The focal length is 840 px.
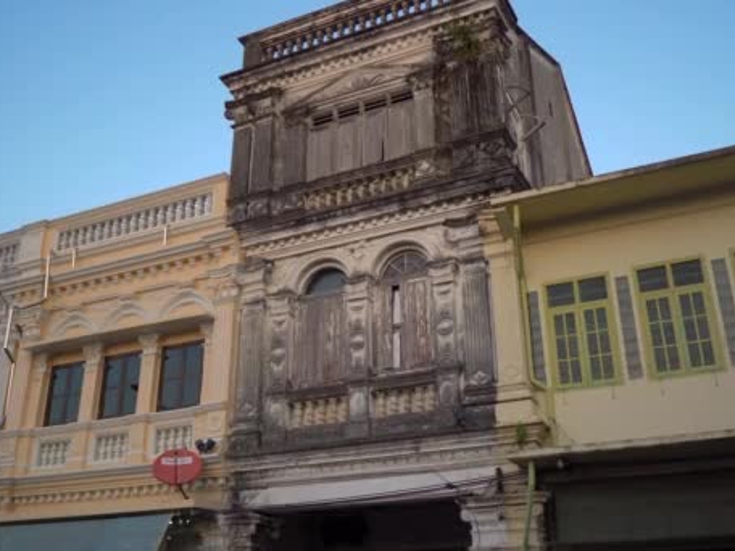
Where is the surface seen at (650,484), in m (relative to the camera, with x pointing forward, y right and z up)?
(9.81, 3.31, -2.44)

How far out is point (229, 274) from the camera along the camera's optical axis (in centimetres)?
1384

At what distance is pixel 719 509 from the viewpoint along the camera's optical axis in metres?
9.37

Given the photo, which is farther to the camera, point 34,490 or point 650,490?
point 34,490

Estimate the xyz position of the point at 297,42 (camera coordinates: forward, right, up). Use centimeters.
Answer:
(1525, -127, 422)

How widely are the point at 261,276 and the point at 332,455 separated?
333cm

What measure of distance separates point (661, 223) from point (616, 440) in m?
3.07

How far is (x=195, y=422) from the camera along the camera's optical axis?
1313 cm

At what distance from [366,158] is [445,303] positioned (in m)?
3.15

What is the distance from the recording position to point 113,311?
1480 centimetres

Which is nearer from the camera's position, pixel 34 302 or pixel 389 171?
pixel 389 171

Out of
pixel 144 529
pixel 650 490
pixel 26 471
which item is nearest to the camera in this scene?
pixel 650 490

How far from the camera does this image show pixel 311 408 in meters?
12.3

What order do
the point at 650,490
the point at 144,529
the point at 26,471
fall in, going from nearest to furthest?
the point at 650,490 < the point at 144,529 < the point at 26,471

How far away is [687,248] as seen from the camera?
10.9m

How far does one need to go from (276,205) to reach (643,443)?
713 centimetres

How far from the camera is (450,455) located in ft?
35.8

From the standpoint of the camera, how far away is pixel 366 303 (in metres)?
12.4

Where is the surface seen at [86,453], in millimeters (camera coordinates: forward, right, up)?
(13857, -4615, -2922)

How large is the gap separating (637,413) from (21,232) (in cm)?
1222

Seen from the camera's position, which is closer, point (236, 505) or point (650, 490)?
point (650, 490)

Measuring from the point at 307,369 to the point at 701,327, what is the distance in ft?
18.2

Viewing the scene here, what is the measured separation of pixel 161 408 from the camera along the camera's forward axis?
1397cm
